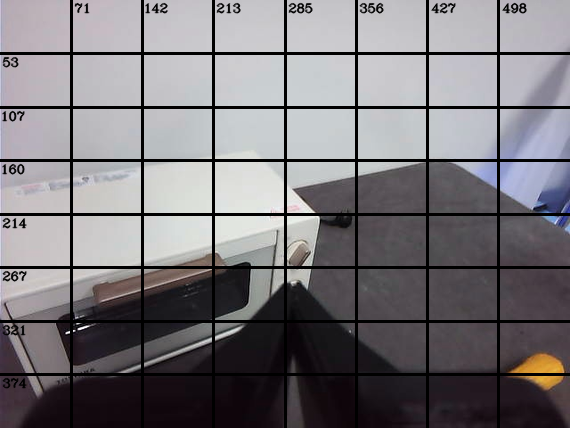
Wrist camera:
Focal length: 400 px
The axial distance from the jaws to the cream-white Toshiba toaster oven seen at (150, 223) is 0.344 m.
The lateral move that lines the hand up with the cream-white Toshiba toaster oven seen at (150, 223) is 0.169 m left.
